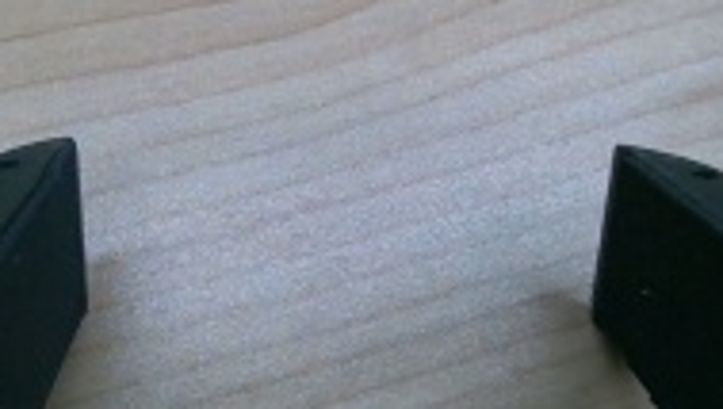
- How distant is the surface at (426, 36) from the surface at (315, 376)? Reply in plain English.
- ~0.057 m
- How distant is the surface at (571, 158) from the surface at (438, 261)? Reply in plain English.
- ~0.027 m
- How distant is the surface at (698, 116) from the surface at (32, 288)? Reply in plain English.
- ~0.102 m
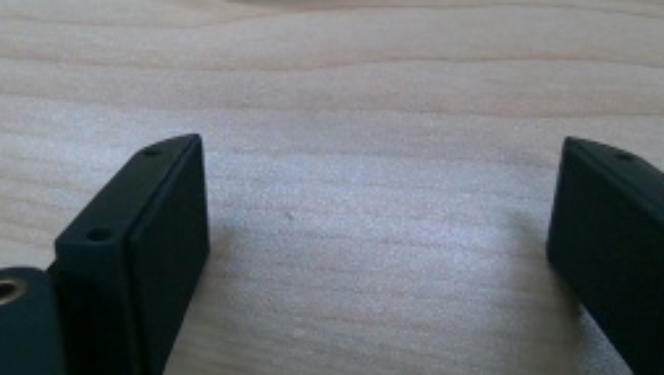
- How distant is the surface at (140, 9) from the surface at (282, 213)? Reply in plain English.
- ~0.063 m
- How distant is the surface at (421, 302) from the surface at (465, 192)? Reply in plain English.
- ~0.024 m
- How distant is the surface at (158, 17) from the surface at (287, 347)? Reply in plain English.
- ~0.081 m
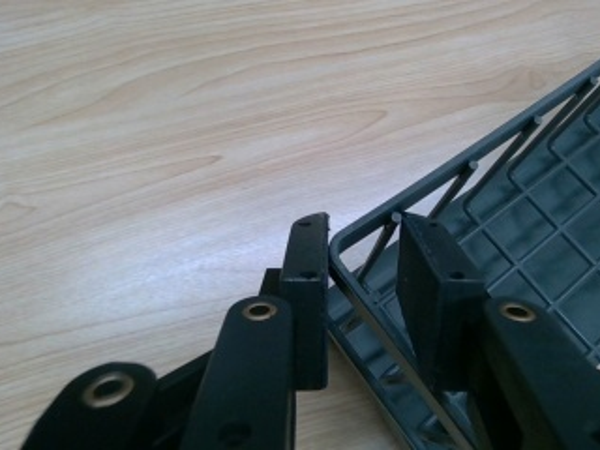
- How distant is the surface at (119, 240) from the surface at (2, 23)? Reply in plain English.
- ~0.163 m
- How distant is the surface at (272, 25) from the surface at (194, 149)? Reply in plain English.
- ~0.102 m
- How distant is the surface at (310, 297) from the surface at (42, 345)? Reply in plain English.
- ~0.157 m
